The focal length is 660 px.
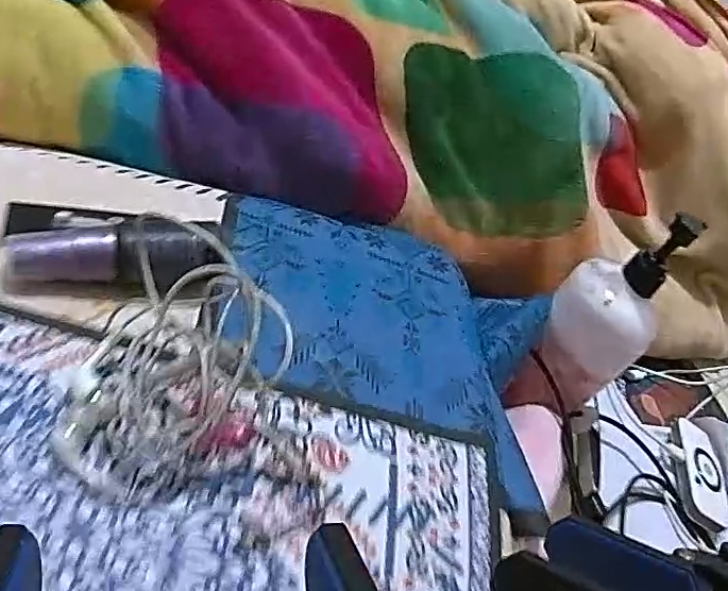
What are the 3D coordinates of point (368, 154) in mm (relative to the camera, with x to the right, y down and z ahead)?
(5, -81, 376)

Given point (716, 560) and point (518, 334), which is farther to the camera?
point (518, 334)

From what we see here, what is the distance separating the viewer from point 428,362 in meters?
0.301

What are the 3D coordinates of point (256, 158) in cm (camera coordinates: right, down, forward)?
(-5.8, -7.8, 36.5)

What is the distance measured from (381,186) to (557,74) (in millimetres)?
172

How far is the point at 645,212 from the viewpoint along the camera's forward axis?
1.808 ft

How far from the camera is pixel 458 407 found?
0.953 feet

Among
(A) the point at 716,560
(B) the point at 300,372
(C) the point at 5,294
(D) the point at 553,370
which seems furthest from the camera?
(D) the point at 553,370

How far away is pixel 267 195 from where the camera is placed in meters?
0.370

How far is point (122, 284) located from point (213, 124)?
0.458 feet

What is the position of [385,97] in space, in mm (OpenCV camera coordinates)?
(18, -125, 403)

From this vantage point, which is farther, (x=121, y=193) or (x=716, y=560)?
(x=121, y=193)

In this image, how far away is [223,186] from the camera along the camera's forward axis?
1.197ft

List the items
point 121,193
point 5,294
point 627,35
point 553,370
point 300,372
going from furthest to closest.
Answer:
point 627,35 > point 553,370 > point 121,193 > point 300,372 > point 5,294

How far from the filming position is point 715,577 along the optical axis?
0.173 metres

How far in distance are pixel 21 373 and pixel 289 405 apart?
0.103m

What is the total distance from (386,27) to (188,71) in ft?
0.446

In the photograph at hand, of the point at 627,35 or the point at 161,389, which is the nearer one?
the point at 161,389

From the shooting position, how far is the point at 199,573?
193 mm

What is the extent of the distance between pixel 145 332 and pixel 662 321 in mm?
465

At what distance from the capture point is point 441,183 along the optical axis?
412 mm

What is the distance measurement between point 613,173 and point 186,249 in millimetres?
409

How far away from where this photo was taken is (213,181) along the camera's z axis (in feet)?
1.191
